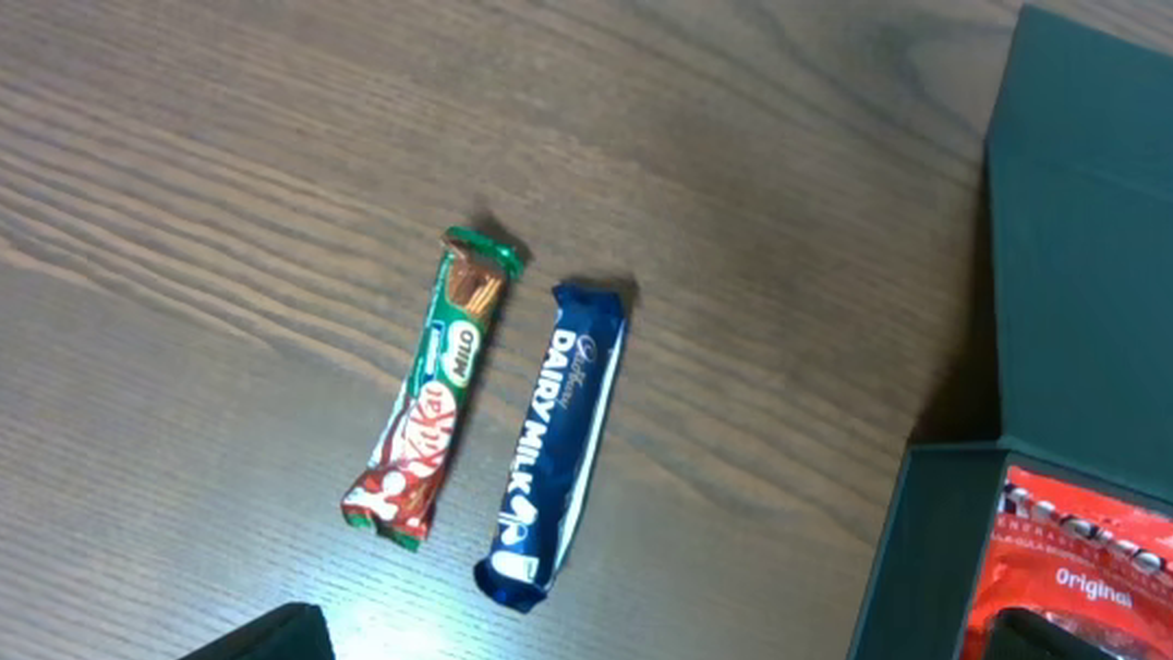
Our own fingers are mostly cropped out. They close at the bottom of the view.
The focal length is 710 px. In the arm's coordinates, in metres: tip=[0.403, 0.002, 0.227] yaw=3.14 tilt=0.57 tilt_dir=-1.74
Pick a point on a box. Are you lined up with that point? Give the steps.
Box: pixel (1165, 173)
Going straight down, the gripper lands at: (595, 516)
Gap right in the picture: about 0.292 m
Gap up in the picture: about 0.175 m
Picture right, in the arm's axes = (cos(yaw), sin(yaw)) = (cos(3.14), sin(3.14)) = (-1.000, 0.002)
Picture up, in the arm's axes = (-sin(yaw), cos(yaw)) = (-0.002, -1.000)
Move = gap right * picture right + gap up * picture up = 0.292 * (-1.000, 0.002) + 0.175 * (-0.002, -1.000) = (-0.292, -0.174) m
Goal = tip + move = (0.403, 0.002) + (-0.292, -0.174) = (0.111, -0.172) m
Length of the move = sqrt((-0.292)^2 + (-0.174)^2) = 0.340 m
Lined up (within 0.02 m)? 0.340 >= 0.02, so no
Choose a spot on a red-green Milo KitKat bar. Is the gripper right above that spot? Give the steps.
Red-green Milo KitKat bar: pixel (387, 504)
Going straight down, the gripper lands at: (595, 516)
Gap right in the picture: about -0.089 m
Gap up in the picture: about 0.007 m
Picture right, in the arm's axes = (cos(yaw), sin(yaw)) = (cos(3.14), sin(3.14)) = (-1.000, 0.002)
Picture up, in the arm's axes = (-sin(yaw), cos(yaw)) = (-0.002, -1.000)
Move = gap right * picture right + gap up * picture up = -0.089 * (-1.000, 0.002) + 0.007 * (-0.002, -1.000) = (0.089, -0.007) m
Goal = tip + move = (0.403, 0.002) + (0.089, -0.007) = (0.492, -0.005) m
Length of the move = sqrt(0.089^2 + (-0.007)^2) = 0.089 m
Lined up (within 0.02 m)? 0.089 >= 0.02, so no
